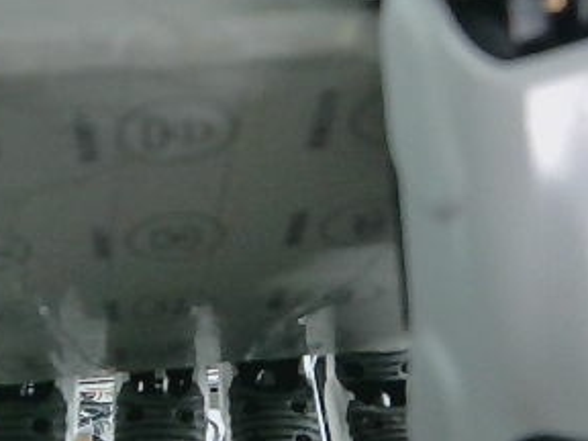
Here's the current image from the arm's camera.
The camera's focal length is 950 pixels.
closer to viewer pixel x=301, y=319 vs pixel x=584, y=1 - Pixel x=584, y=1
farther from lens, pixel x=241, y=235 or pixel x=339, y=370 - Pixel x=339, y=370
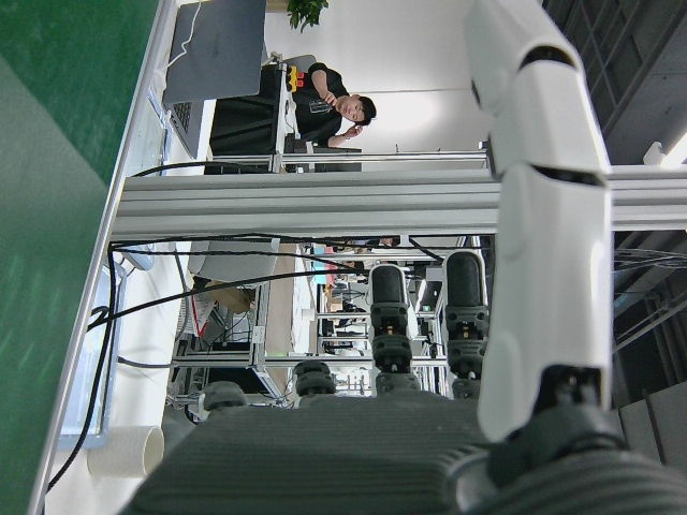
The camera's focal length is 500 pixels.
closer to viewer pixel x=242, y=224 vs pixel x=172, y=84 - Pixel x=242, y=224
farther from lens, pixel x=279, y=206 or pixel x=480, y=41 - Pixel x=279, y=206
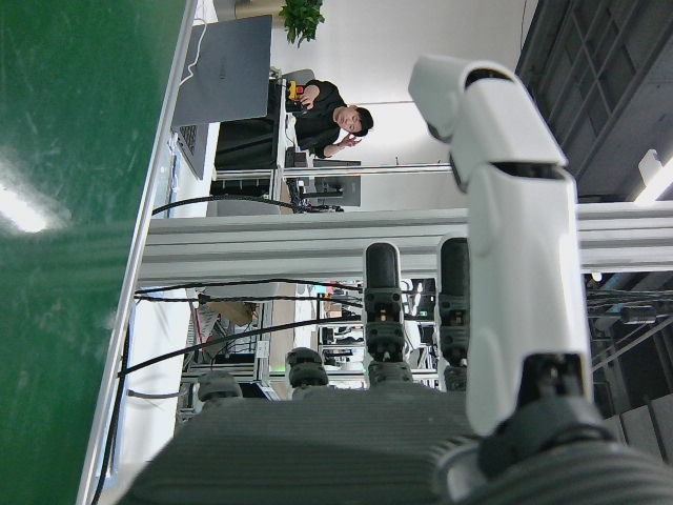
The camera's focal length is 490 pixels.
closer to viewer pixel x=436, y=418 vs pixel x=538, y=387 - Pixel x=538, y=387
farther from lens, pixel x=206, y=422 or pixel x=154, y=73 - Pixel x=154, y=73
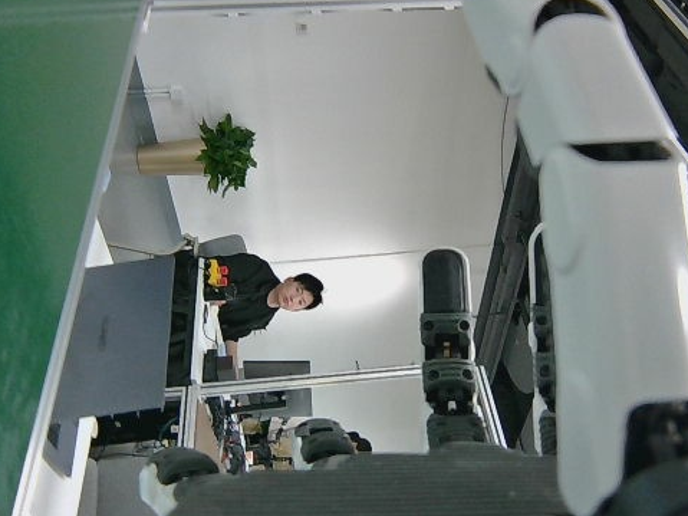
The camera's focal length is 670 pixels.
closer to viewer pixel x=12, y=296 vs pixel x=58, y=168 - Pixel x=12, y=296
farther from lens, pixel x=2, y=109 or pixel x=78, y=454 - Pixel x=78, y=454
